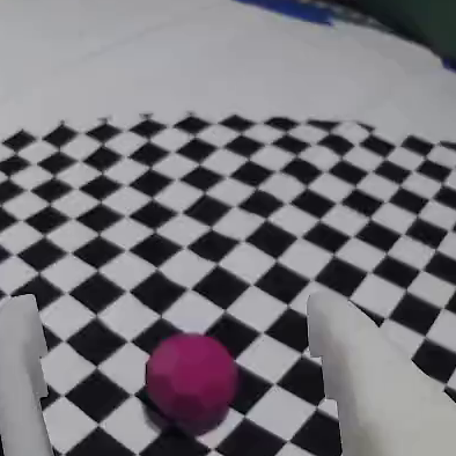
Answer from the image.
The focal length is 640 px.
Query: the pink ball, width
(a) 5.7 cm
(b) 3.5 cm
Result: b
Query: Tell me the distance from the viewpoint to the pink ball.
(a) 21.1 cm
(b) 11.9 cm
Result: a
